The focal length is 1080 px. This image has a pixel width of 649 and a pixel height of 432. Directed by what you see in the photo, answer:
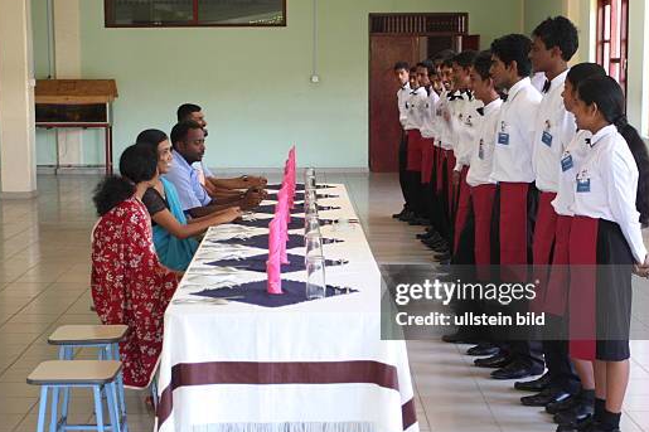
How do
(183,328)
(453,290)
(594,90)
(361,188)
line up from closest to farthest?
(183,328), (594,90), (453,290), (361,188)

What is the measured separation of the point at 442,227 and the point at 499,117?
3.71m

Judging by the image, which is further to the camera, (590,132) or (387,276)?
(387,276)

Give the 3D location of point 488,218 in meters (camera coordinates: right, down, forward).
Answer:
(0.93, 0.01, 6.17)

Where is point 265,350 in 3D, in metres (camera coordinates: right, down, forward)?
(-0.20, 0.45, 3.63)

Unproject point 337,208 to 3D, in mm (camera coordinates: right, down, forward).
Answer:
(74, -45, 6388)

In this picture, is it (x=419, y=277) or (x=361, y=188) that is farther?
(x=361, y=188)

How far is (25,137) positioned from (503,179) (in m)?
8.74

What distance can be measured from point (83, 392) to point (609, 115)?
2.83 m

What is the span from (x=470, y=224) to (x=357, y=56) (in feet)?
32.5

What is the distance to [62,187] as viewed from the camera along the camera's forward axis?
14404mm

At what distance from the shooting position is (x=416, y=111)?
10.6 m

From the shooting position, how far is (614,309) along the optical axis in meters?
4.30

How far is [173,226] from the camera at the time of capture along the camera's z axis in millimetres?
5308

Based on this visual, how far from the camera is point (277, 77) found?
15994 mm

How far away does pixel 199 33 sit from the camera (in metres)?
15.8

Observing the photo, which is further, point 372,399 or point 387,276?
point 387,276

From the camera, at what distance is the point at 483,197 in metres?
6.16

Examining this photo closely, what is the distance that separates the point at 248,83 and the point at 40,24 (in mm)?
3154

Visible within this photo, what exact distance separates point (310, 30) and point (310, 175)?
942 cm

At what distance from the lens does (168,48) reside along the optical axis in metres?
15.8

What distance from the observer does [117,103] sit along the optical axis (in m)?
16.0

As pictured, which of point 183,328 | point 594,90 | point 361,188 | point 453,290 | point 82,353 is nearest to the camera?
point 183,328
